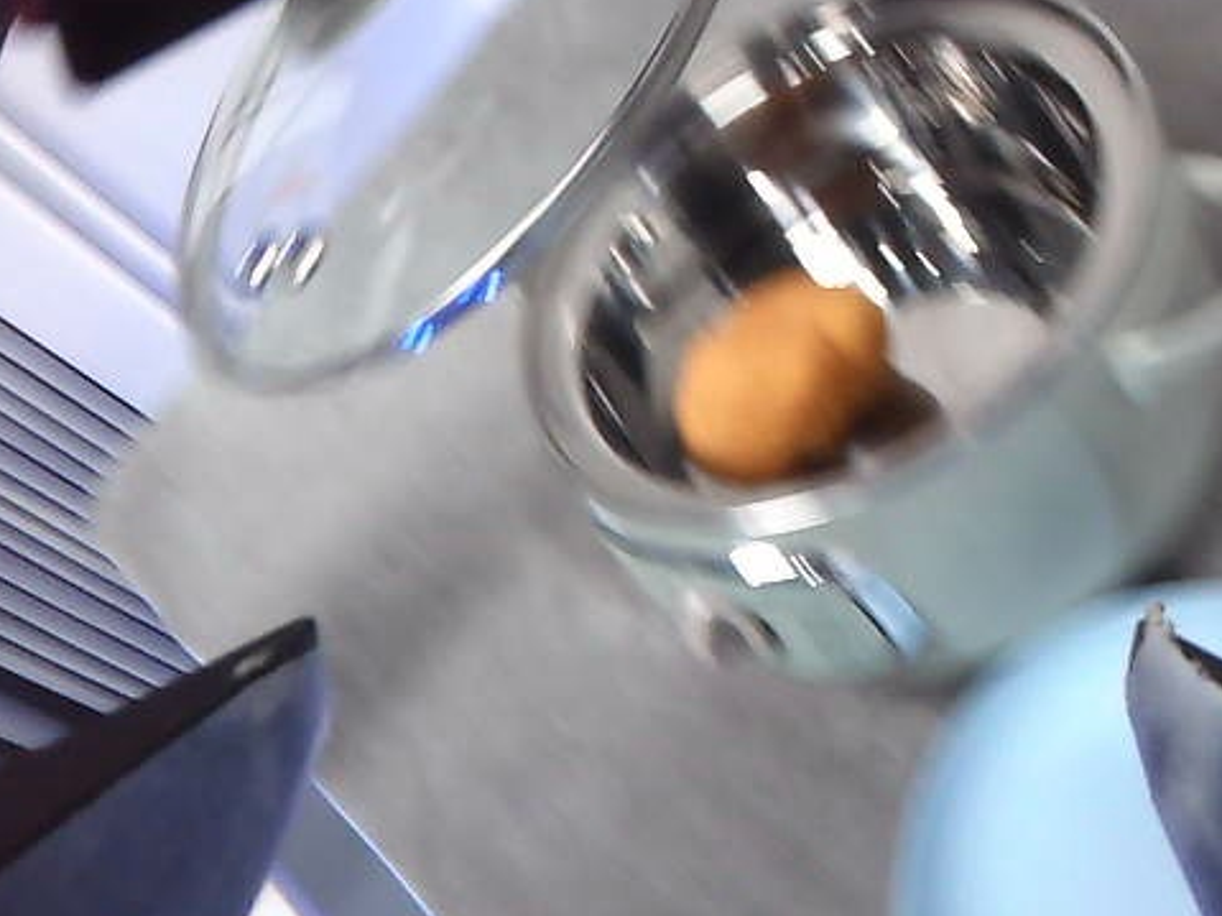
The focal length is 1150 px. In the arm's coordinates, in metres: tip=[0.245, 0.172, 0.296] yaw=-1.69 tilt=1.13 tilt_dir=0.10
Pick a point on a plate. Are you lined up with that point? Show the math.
Plate: pixel (1121, 840)
Spot straight below the gripper: below the image
Offset right in the image ≈ 0.014 m
Offset up in the image ≈ 0.075 m
Image right, in the arm's axes = (cos(yaw), sin(yaw)) = (cos(-1.69), sin(-1.69)) = (-0.119, -0.993)
Image up, in the arm's axes = (-sin(yaw), cos(yaw)) = (0.993, -0.119)
Move = offset right * image right + offset up * image up = 0.014 * (-0.119, -0.993) + 0.075 * (0.993, -0.119) = (0.073, -0.023) m
Goal = tip + move = (0.245, 0.172) + (0.073, -0.023) = (0.318, 0.149) m
Distance to move = sqrt(0.073^2 + (-0.023)^2) = 0.077 m
Lined up (within 0.02 m)? 0.077 >= 0.02, so no
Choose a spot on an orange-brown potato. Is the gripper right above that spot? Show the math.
Orange-brown potato: pixel (774, 378)
Spot straight below the gripper: below the image
Offset right in the image ≈ -0.062 m
Offset up in the image ≈ 0.217 m
Image right, in the arm's axes = (cos(yaw), sin(yaw)) = (cos(-1.69), sin(-1.69)) = (-0.119, -0.993)
Image up, in the arm's axes = (-sin(yaw), cos(yaw)) = (0.993, -0.119)
Move = offset right * image right + offset up * image up = -0.062 * (-0.119, -0.993) + 0.217 * (0.993, -0.119) = (0.223, 0.036) m
Goal = tip + move = (0.245, 0.172) + (0.223, 0.036) = (0.468, 0.208) m
Distance to move = sqrt(0.223^2 + 0.036^2) = 0.226 m
Lined up (within 0.02 m)? 0.226 >= 0.02, so no
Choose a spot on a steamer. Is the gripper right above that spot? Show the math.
Steamer: pixel (917, 330)
Spot straight below the gripper: below the image
Offset right in the image ≈ -0.022 m
Offset up in the image ≈ 0.295 m
Image right, in the arm's axes = (cos(yaw), sin(yaw)) = (cos(-1.69), sin(-1.69)) = (-0.119, -0.993)
Image up, in the arm's axes = (-sin(yaw), cos(yaw)) = (0.993, -0.119)
Move = offset right * image right + offset up * image up = -0.022 * (-0.119, -0.993) + 0.295 * (0.993, -0.119) = (0.296, -0.013) m
Goal = tip + move = (0.245, 0.172) + (0.296, -0.013) = (0.541, 0.159) m
Distance to move = sqrt(0.296^2 + (-0.013)^2) = 0.296 m
Lined up (within 0.02 m)? 0.296 >= 0.02, so no
